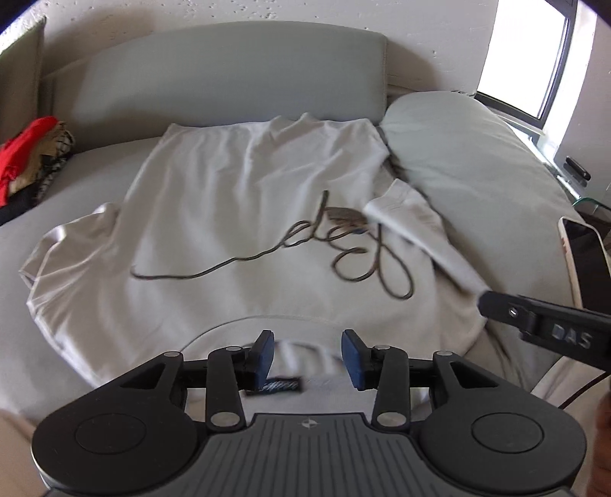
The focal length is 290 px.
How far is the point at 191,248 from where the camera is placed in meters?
0.269

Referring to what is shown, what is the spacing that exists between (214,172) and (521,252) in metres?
0.424

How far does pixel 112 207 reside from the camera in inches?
11.77

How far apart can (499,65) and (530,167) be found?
0.691 m

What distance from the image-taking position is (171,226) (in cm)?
29.5

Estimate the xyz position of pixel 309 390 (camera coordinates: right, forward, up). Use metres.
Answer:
(-0.001, 0.170, -0.077)

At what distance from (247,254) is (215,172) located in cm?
18.8

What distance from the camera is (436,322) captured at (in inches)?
8.60

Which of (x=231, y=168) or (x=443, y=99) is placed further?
(x=443, y=99)

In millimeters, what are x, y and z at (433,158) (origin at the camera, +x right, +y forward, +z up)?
(205, 419, 186)

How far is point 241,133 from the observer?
0.485 m

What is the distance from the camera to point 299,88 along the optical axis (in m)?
0.522

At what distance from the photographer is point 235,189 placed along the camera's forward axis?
1.167 ft

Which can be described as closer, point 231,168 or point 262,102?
point 231,168

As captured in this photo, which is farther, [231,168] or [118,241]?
[231,168]

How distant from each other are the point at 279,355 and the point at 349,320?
60mm

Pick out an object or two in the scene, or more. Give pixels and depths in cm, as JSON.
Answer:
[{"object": "t-shirt", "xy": [236, 199], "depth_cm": 34.0}, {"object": "grey sofa", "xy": [229, 77], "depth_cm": 49.2}]

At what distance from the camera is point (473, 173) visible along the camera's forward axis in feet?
1.179
